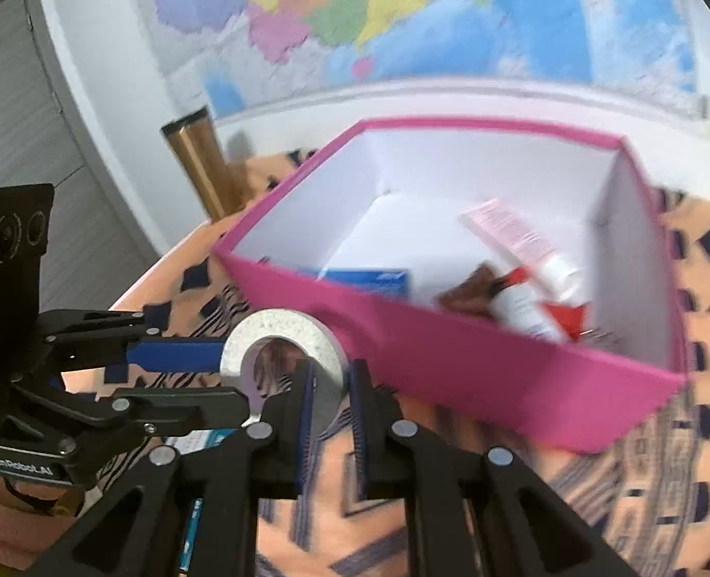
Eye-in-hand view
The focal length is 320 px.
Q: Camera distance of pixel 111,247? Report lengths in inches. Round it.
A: 42 in
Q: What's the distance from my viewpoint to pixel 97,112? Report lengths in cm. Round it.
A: 80 cm
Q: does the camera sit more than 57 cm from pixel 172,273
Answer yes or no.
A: No
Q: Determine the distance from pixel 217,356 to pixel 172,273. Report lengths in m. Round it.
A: 0.37 m
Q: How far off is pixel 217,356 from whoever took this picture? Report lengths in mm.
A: 122 mm
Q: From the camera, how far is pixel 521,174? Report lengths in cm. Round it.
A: 28 cm
